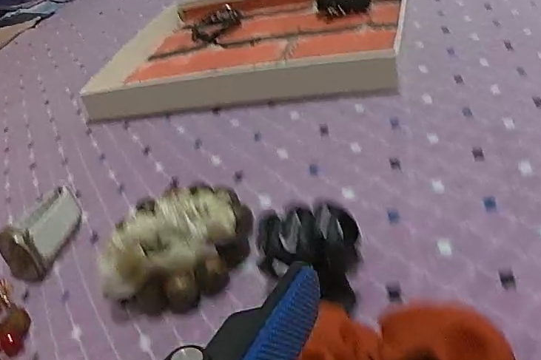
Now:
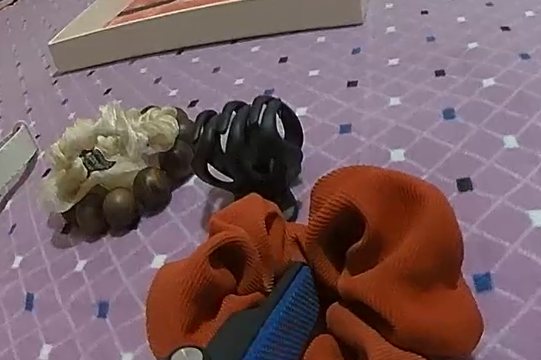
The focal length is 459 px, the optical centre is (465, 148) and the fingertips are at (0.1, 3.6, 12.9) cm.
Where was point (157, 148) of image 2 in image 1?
[216, 241]
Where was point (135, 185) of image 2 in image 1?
[195, 272]
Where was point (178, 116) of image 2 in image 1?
[232, 202]
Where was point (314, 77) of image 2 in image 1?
[357, 154]
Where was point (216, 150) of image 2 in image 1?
[282, 254]
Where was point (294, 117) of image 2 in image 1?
[351, 218]
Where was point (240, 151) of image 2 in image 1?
[304, 254]
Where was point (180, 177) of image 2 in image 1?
[237, 260]
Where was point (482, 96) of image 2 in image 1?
[520, 184]
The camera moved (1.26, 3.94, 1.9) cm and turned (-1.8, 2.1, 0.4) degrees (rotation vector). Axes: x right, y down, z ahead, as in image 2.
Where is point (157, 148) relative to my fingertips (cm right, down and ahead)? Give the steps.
In image 1: (216, 241)
Lens distortion: too large to triangulate
Depth by eye ≈ 17.4 cm
Right of the camera ≈ -14.0 cm
Down from the camera ≈ 0.0 cm
Offset = (right, down, depth) − fingertips = (-14.0, 0.0, 17.4) − (0.1, 3.6, 12.9) = (-14.1, -3.6, 4.5) cm
Would the fingertips close on that exact spot? no
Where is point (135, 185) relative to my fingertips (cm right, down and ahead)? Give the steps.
In image 1: (195, 272)
Lens distortion: too large to triangulate
Depth by eye ≈ 17.2 cm
Right of the camera ≈ -15.4 cm
Down from the camera ≈ 1.7 cm
Offset = (right, down, depth) − fingertips = (-15.4, 1.7, 17.2) − (0.1, 3.6, 12.9) = (-15.5, -1.9, 4.3) cm
Would the fingertips close on that exact spot? no
